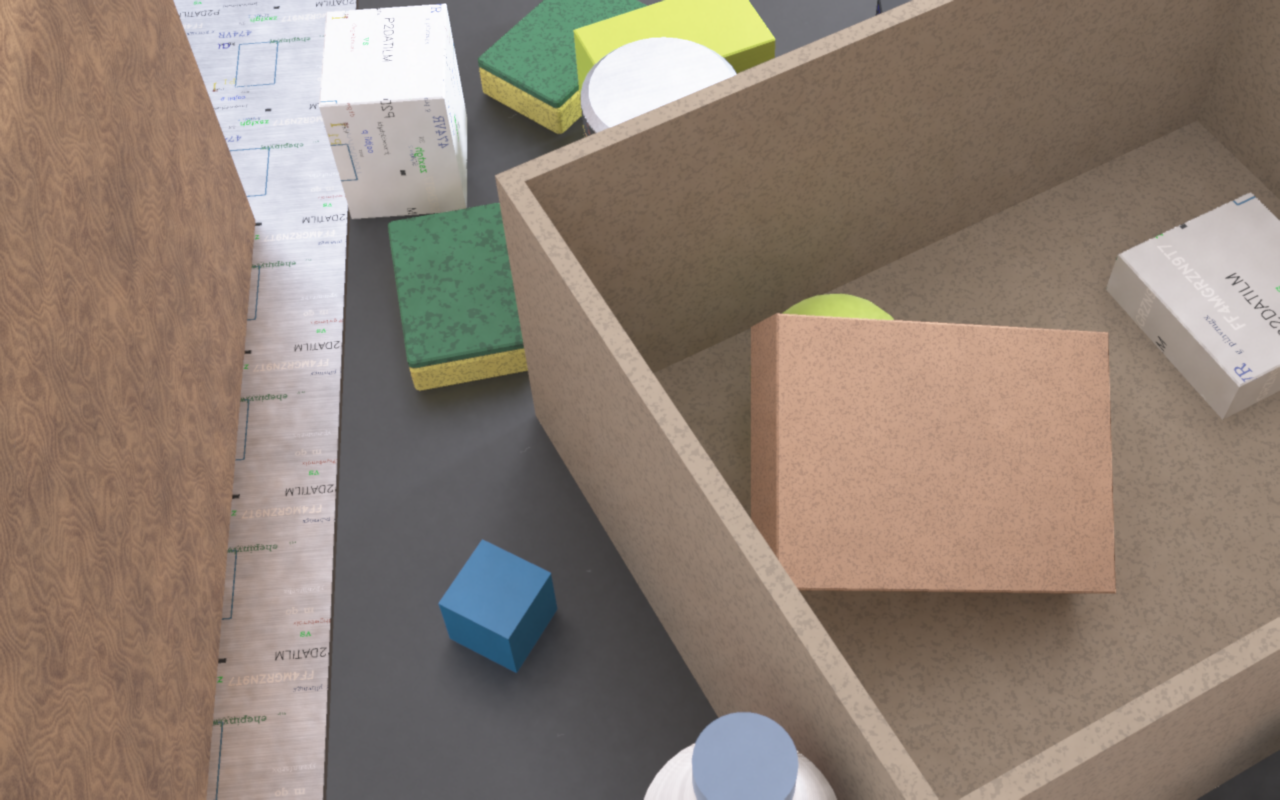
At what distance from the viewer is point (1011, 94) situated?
0.718 m

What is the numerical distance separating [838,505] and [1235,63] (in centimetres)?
34.8

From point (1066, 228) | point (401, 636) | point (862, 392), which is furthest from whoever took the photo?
point (1066, 228)

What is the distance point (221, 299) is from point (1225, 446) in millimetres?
1076

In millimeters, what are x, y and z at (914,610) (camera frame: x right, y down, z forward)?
(120, 92, 672)

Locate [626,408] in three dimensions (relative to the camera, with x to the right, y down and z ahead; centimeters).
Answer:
(-0.5, 0.3, 56.5)

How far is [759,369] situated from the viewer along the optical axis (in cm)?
63.7

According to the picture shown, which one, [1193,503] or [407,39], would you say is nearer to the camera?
[1193,503]

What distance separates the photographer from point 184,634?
1.316m

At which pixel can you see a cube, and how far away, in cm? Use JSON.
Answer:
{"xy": [499, 605], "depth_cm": 64.5}

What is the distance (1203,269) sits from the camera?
2.406ft

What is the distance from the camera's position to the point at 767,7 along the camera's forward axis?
2.921 ft

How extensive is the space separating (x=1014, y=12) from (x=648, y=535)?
0.914ft

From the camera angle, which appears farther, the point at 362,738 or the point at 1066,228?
the point at 1066,228

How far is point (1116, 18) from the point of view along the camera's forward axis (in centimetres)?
71.4

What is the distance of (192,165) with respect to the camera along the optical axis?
4.806 feet

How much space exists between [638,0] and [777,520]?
40.6 centimetres

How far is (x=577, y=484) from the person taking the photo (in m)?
0.717
